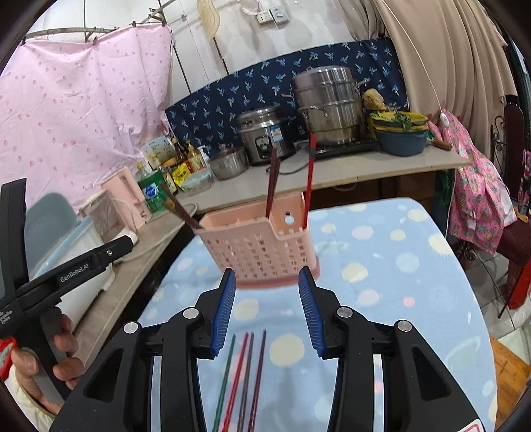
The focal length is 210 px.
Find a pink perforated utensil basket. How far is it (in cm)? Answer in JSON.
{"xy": [266, 252], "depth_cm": 33.0}
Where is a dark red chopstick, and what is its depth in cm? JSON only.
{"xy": [262, 348], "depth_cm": 27.0}
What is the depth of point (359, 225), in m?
0.432
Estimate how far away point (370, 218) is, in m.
0.438
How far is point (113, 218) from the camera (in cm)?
63.4
